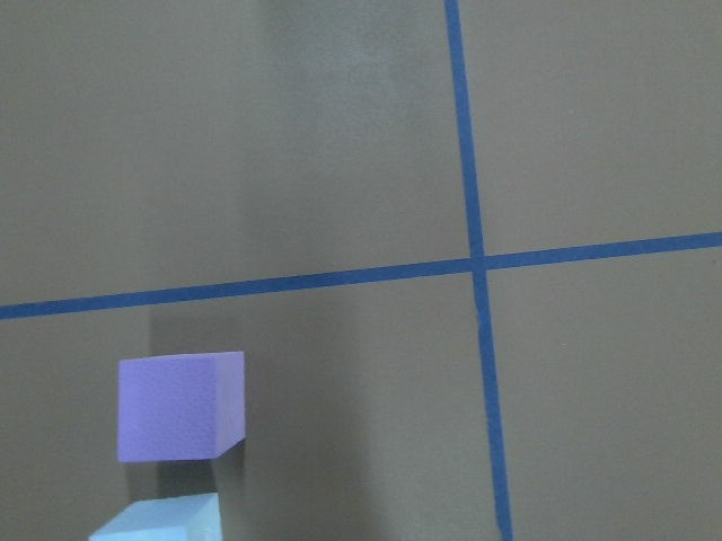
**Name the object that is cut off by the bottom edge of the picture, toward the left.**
It is a light blue block.

**What's the distance between the purple block at x=181, y=406 and the surface at x=19, y=384? [inches]**
Roughly 6.1 in.

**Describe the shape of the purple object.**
The purple object is shaped like a cube.

**Given the surface at x=19, y=384 and the purple block at x=181, y=406, return the one closer to the camera.**
The purple block at x=181, y=406.

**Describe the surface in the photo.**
It is a flat, plain grayish surface marked with crossing blue lines.

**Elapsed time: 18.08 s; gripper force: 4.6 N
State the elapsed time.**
The elapsed time is 18.08 s.

**Checking: how far is the surface at x=325, y=329 from my camera right now? [inches]**
Roughly 14.7 in.

